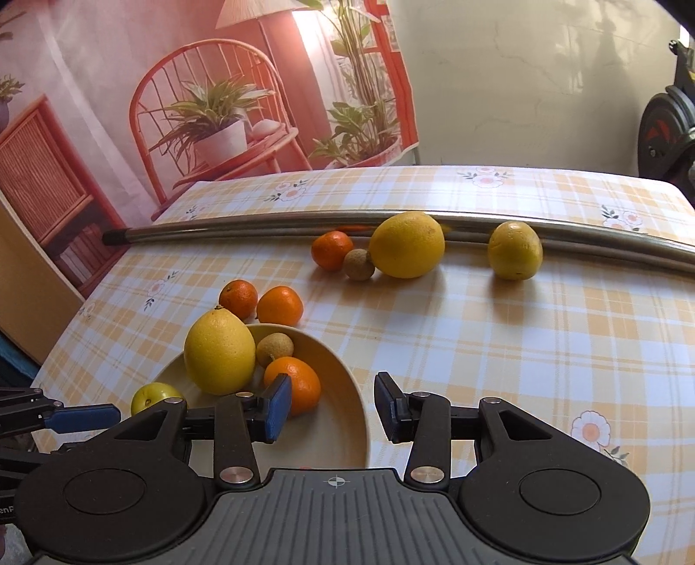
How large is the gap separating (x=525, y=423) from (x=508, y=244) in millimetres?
184

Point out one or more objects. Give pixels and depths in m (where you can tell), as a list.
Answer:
- long steel tube [261, 222]: 0.371 m
- cream plate [339, 383]: 0.206 m
- brown fruit [359, 264]: 0.278 m
- green apple [154, 398]
- big yellow citrus [220, 354]: 0.211 m

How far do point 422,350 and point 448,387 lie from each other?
0.04 meters

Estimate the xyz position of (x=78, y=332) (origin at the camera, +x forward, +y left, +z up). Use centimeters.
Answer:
(39.4, 40.1, -4.5)

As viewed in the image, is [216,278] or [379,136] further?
[379,136]

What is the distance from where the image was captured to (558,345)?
7.54 inches

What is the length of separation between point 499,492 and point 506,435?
0.072ft

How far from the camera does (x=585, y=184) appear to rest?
0.976 feet

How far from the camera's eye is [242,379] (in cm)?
22.1

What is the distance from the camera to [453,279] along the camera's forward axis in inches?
10.32

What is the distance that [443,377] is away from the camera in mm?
209

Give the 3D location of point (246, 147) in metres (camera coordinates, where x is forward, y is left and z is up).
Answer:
(0.762, 0.227, 0.412)

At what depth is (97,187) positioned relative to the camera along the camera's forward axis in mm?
570

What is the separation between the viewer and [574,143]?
940 millimetres

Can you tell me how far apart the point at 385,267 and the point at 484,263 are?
9.1cm

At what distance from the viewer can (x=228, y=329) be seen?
0.22 m

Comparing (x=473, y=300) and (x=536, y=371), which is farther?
(x=473, y=300)

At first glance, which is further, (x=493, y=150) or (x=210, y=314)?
(x=493, y=150)
